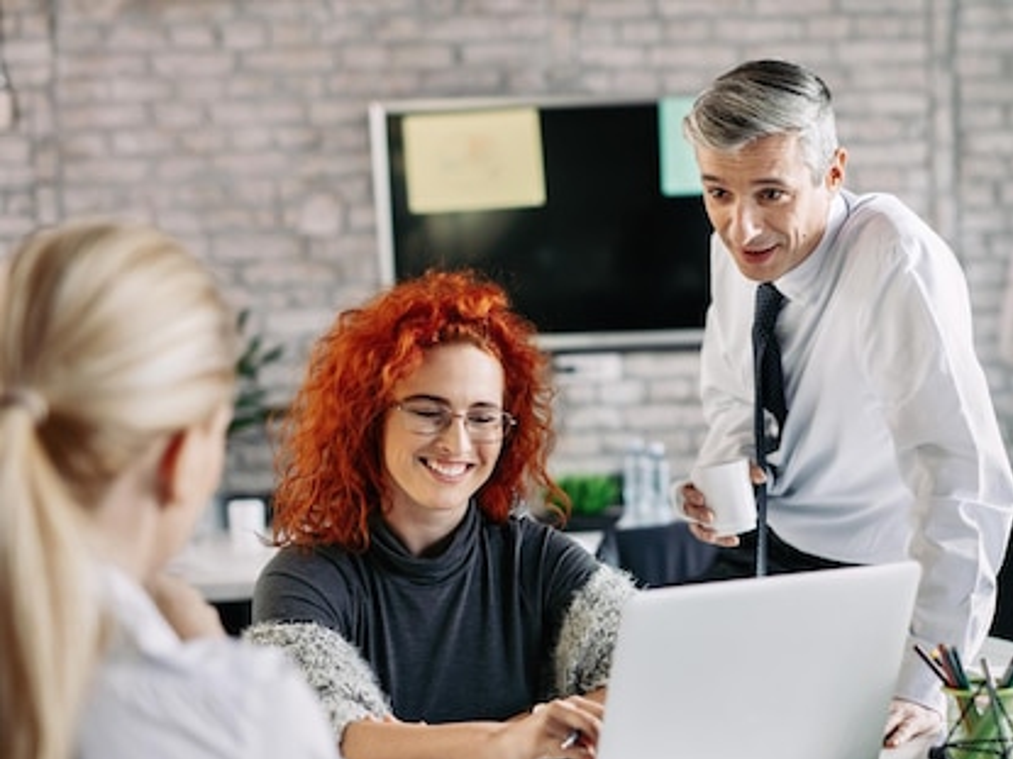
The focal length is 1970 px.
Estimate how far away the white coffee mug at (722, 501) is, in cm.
254.9
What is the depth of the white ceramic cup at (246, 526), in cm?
457.4
